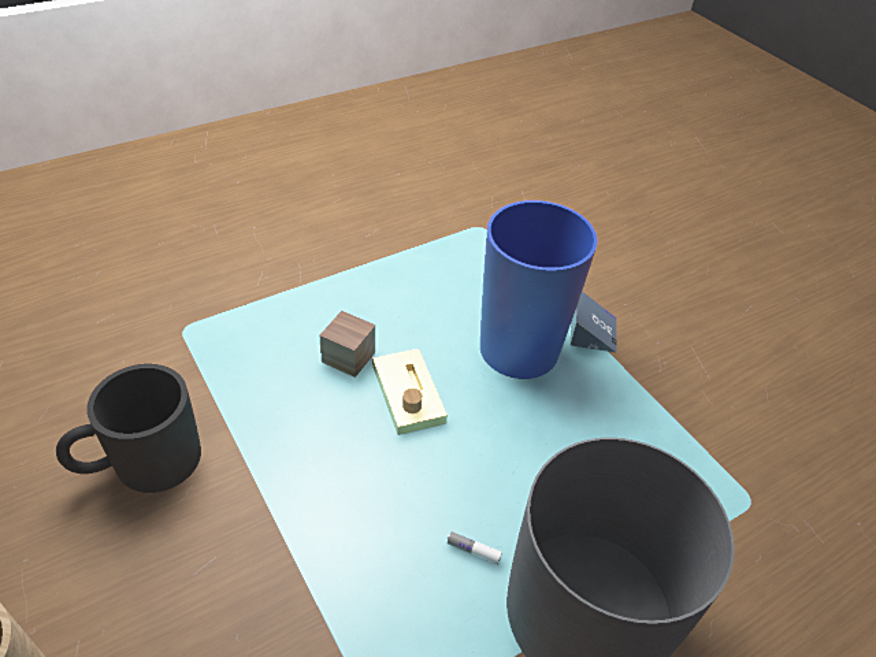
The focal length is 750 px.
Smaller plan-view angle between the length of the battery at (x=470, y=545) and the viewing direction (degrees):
70°
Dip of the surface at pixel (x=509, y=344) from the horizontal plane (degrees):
86°
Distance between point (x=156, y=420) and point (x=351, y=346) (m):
0.184 meters
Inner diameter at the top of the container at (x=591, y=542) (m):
0.129 meters
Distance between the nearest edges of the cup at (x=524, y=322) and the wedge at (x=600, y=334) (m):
0.011 meters
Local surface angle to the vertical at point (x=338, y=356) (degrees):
0°
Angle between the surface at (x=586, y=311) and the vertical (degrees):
54°
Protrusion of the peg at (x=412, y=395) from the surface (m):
0.015 meters
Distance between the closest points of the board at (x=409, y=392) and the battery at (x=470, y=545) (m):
0.109 meters
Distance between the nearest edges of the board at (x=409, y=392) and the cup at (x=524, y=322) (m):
0.061 meters
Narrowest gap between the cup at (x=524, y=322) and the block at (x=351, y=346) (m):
0.102 meters
